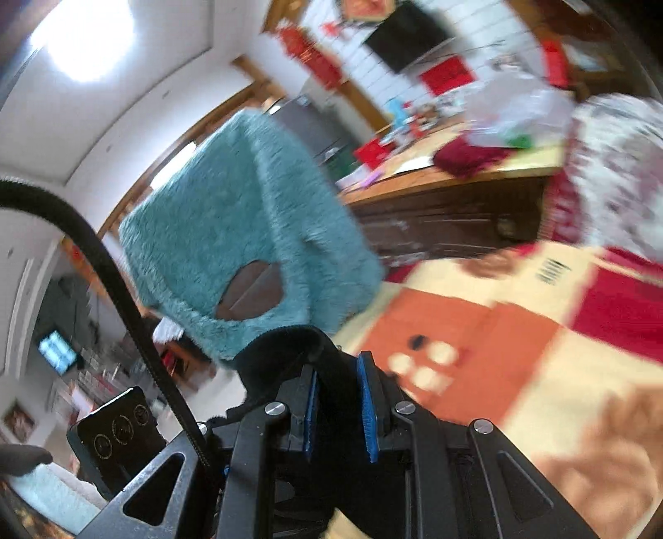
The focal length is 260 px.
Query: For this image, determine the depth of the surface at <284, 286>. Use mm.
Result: About 541 millimetres
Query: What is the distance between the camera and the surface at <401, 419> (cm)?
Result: About 7.3 centimetres
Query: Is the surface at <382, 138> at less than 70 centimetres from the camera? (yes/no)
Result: No
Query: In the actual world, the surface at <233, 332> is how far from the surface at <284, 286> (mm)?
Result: About 148 millimetres
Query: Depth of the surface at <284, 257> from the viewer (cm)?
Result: About 46.1 centimetres
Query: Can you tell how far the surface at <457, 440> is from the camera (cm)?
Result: About 6.2 centimetres
